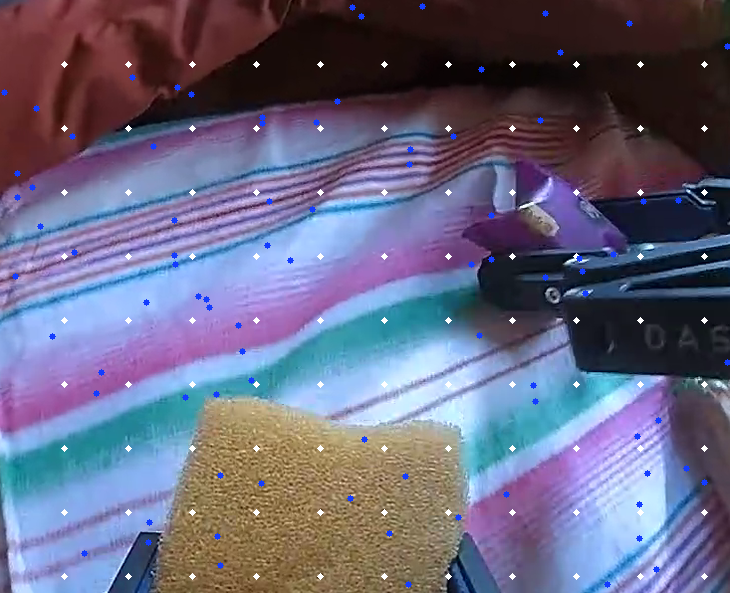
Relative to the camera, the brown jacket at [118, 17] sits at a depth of 184 mm.
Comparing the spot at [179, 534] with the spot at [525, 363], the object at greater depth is the spot at [525, 363].
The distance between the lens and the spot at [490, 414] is 174 mm.
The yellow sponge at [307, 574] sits 93 mm from the camera.
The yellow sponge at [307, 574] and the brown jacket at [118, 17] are 186 mm apart.
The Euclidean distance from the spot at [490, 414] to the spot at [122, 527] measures 106 mm.
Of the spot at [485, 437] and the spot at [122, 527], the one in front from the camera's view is the spot at [122, 527].
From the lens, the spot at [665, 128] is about 302 mm away.
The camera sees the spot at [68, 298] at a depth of 166 mm.
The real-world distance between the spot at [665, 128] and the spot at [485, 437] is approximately 231 mm.
